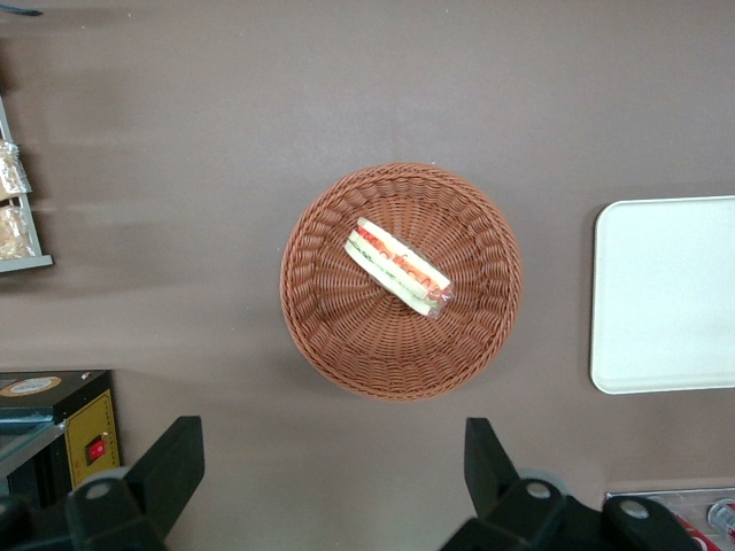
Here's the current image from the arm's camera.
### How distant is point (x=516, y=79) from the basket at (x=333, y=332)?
Roughly 15.7 in.

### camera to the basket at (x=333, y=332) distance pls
The camera is 23.3 in from the basket at (x=333, y=332).

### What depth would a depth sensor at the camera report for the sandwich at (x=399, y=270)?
The sandwich at (x=399, y=270) sits about 19.4 in away.

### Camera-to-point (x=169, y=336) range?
The camera is 23.6 in from point (x=169, y=336).

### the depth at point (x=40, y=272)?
22.9 in from the camera.

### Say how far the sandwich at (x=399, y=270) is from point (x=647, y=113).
My estimate is 15.3 in.

